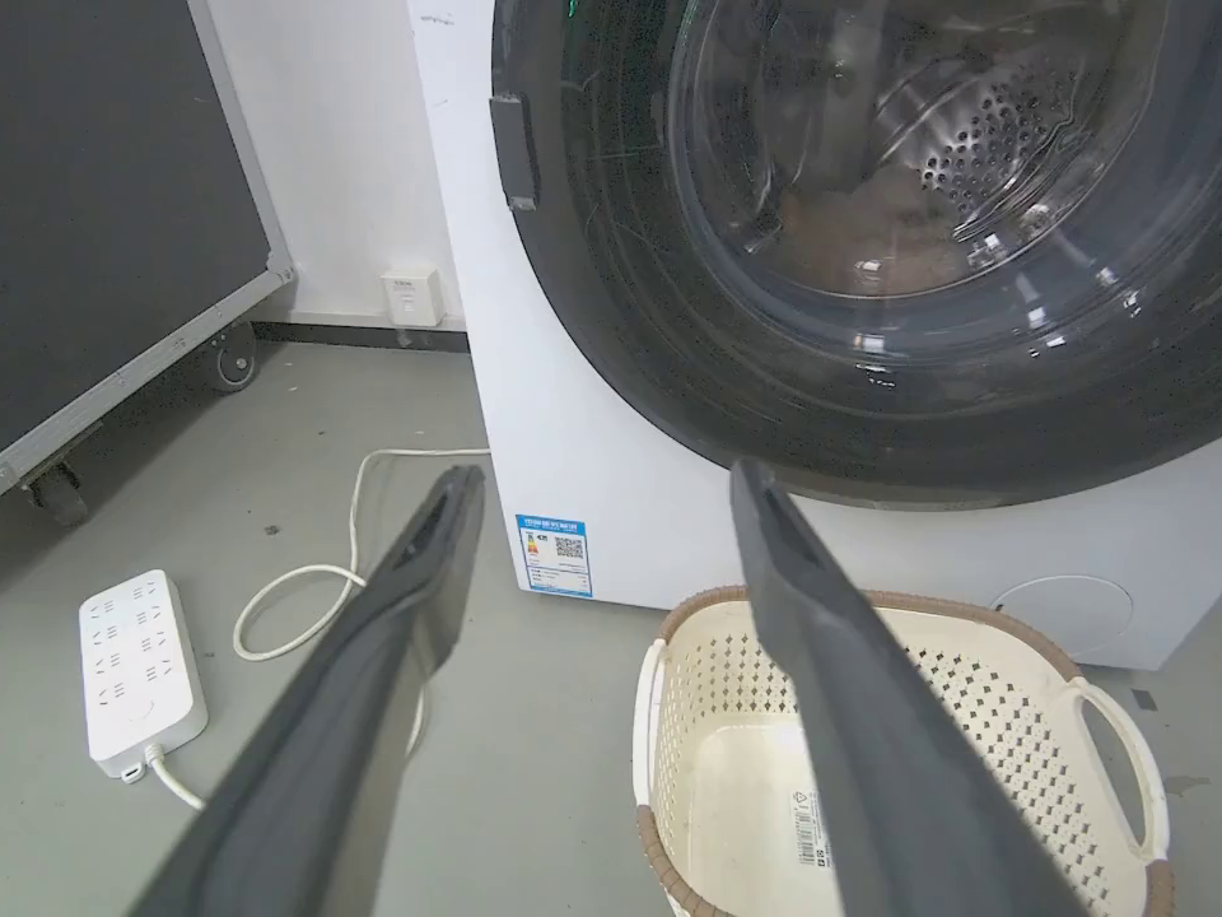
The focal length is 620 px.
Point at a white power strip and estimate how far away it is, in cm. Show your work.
Position in the image: (140, 679)
Opposite edges: (84, 690), (194, 664)
Size in the image = sqrt((194 - 84)^2 + (690 - 664)^2) = 113 px
Physical size: about 11.3 cm
Distance from the camera = focal length * physical size / size in the image = 620 * 11.3 / 113 = 62.0 cm
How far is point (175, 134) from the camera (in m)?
0.880
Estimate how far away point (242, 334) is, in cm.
112.0
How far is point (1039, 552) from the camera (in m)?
0.496
